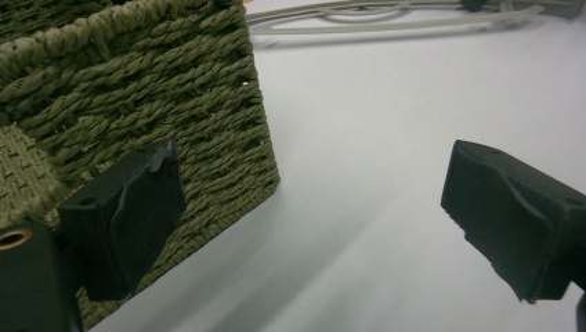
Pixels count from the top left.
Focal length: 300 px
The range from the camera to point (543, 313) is 12 centimeters.
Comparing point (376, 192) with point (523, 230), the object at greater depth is point (376, 192).
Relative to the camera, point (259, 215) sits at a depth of 18 centimeters.
